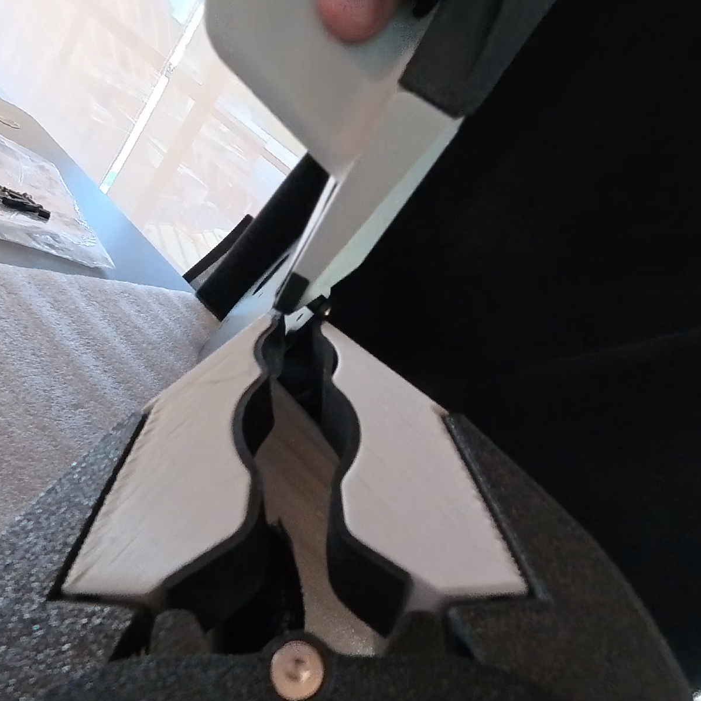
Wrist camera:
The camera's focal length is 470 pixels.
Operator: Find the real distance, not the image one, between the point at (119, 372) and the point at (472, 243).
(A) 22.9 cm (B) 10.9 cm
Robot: (A) 22.9 cm
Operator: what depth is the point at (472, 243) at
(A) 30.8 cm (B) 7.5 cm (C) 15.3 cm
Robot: (A) 30.8 cm
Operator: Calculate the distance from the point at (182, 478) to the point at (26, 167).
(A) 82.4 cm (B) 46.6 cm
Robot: (B) 46.6 cm
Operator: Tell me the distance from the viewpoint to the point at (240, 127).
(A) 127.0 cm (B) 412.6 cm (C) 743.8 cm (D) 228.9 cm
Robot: (D) 228.9 cm
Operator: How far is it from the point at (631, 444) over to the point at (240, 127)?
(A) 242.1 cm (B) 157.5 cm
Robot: (A) 242.1 cm
